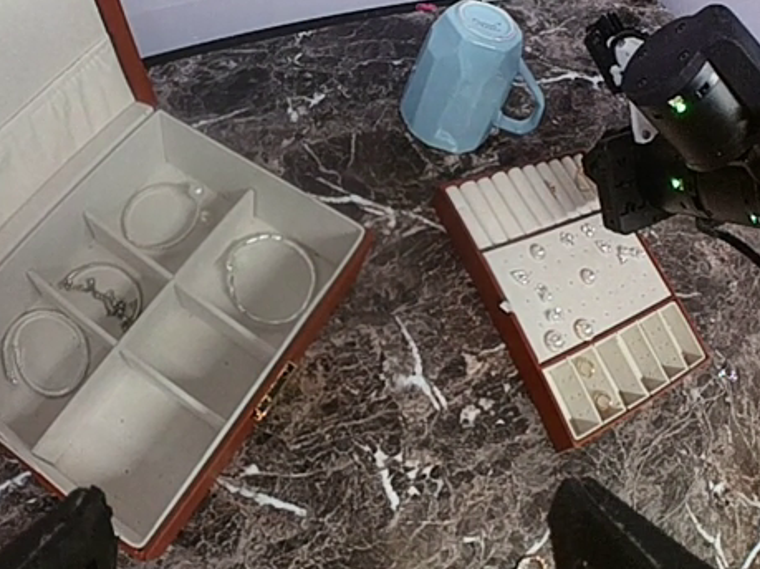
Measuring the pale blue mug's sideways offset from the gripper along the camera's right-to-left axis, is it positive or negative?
negative

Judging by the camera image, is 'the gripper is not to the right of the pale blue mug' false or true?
true

